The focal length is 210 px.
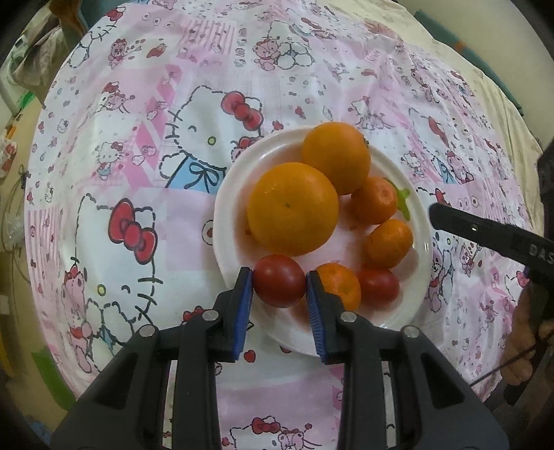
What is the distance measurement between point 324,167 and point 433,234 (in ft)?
0.50

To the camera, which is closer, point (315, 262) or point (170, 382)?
point (170, 382)

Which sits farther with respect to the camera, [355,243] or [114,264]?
[355,243]

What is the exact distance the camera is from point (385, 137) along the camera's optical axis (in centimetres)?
22.9

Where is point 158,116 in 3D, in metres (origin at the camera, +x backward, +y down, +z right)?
(-0.161, -0.100, -0.114)

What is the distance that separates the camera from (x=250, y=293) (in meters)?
0.11

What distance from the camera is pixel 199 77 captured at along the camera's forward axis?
19.3 centimetres

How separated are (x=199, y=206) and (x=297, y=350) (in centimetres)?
12.3

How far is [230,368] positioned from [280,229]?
10.6 cm

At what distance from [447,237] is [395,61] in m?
0.38

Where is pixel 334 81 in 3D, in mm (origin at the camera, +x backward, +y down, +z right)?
(-243, -195, 78)

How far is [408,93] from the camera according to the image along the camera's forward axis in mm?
280

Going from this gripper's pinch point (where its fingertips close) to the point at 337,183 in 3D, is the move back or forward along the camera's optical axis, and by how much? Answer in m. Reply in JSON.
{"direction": "forward", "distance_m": 0.023}

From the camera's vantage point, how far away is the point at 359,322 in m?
0.07

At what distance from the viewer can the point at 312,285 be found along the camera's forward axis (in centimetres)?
10.4

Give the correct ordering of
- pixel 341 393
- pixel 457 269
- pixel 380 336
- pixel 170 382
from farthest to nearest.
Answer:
1. pixel 457 269
2. pixel 341 393
3. pixel 170 382
4. pixel 380 336

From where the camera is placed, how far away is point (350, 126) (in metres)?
0.15

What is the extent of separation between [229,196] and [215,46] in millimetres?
243

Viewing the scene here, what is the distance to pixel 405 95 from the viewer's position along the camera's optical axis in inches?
10.92

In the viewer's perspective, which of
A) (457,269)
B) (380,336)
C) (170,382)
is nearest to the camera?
(380,336)

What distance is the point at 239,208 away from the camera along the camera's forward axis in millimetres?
152

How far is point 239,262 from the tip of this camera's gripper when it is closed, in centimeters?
2.8

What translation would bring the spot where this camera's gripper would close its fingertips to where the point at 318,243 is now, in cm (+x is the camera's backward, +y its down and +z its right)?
(-0.8, -2.1, 2.7)

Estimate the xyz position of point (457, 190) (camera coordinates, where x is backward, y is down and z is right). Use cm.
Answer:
(-22.9, -4.6, 26.4)

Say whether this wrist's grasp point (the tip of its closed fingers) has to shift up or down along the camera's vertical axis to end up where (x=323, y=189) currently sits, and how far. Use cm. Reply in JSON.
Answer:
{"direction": "up", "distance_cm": 5.6}

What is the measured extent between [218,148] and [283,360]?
183 millimetres

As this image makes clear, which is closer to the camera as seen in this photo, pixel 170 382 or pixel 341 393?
pixel 170 382
